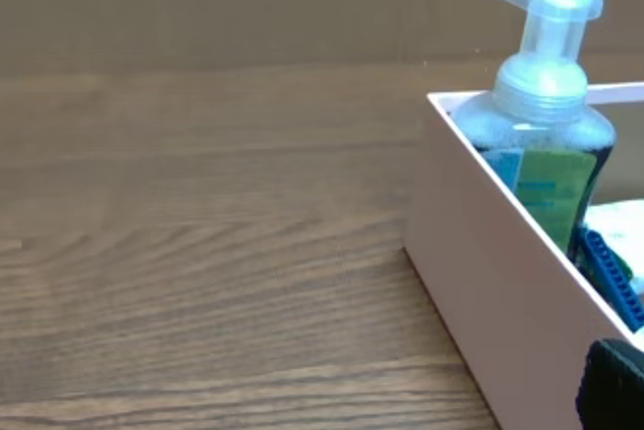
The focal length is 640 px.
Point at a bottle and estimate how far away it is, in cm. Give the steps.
Position in the image: (540, 136)
Endpoints: (471, 99), (612, 124)
Span in the image = √((612 − 471)² + (124 − 99)²) = 143 px
True span ≈ 6.9 cm
Depth = focal length × true span ÷ span in the image = 640 × 6.9 ÷ 143 = 30.9 cm
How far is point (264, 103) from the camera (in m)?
0.56
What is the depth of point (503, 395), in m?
0.27
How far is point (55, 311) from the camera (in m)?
0.34
